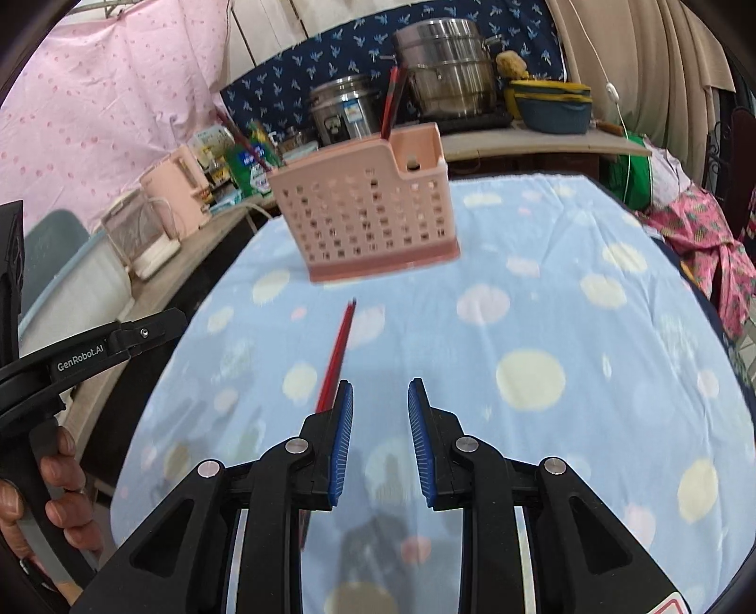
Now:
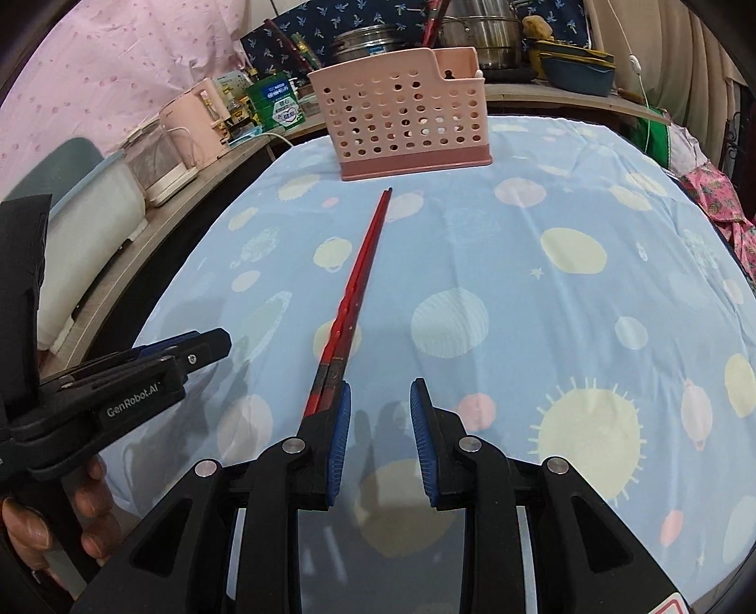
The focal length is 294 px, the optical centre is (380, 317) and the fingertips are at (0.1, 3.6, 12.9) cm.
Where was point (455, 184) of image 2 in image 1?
[417, 297]
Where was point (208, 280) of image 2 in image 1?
[194, 390]
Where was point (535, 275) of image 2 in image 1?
[484, 416]
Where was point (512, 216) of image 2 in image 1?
[471, 339]
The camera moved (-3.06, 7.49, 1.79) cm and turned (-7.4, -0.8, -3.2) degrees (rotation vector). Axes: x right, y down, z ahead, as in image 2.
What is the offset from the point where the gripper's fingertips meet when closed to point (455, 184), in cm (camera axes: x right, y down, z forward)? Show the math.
Match in image 1: (417, 297)
Lens distortion: too large to triangulate
Depth by eye ≈ 26.0 cm
Right of the camera ≈ 7.3 cm
Down from the camera ≈ -13.0 cm
Offset = (right, down, depth) - fingertips = (7.3, -13.0, 26.0) - (0.1, 3.6, 12.9) = (7.2, -16.6, 13.1) cm
If I closed now, would that point be between the fingertips? no
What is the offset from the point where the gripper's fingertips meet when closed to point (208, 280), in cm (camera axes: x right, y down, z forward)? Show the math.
Match in image 1: (194, 390)
Lens distortion: too large to triangulate
Depth by eye ≈ 27.3 cm
Right of the camera ≈ -18.3 cm
Down from the camera ≈ -3.9 cm
Offset = (right, down, depth) - fingertips = (-18.3, -3.9, 27.3) - (0.1, 3.6, 12.9) = (-18.4, -7.5, 14.4) cm
If I closed now, would that point be between the fingertips? no
